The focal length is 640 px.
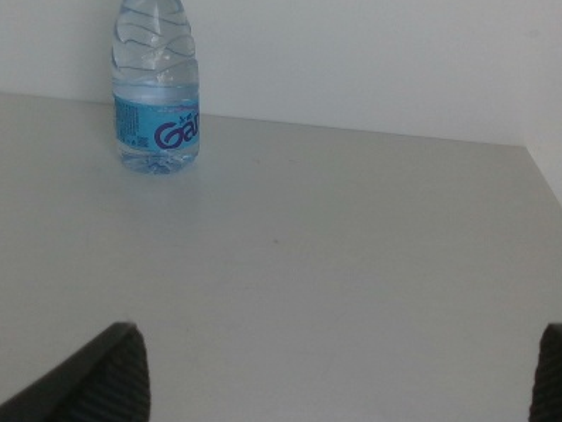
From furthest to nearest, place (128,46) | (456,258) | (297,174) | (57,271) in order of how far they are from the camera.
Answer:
(297,174), (128,46), (456,258), (57,271)

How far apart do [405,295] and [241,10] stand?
1.073 ft

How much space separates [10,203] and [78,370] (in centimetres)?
40.7

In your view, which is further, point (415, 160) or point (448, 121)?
point (448, 121)

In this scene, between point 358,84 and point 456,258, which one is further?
point 358,84

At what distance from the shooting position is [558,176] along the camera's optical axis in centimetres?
66.3

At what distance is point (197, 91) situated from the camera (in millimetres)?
516

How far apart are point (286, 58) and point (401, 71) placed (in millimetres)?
112

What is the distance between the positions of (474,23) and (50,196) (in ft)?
1.315

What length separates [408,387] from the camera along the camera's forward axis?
1.066 feet

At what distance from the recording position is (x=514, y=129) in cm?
63.9

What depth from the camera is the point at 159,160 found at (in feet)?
1.683

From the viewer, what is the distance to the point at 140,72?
1.588 feet

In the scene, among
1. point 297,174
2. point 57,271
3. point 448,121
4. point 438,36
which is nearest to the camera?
point 57,271

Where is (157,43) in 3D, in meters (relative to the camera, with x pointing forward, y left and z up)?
(0.478, 0.092, 0.125)

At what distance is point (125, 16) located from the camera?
481 millimetres

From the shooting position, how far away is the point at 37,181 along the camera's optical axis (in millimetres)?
502

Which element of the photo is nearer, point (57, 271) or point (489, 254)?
point (57, 271)

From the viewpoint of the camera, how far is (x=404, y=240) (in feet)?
1.511

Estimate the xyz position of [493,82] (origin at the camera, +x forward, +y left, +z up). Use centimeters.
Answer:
(61.5, -20.7, 12.5)

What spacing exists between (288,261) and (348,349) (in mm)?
92

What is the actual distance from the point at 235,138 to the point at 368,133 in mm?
138

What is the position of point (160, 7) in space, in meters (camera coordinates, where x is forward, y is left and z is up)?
(0.475, 0.089, 0.150)
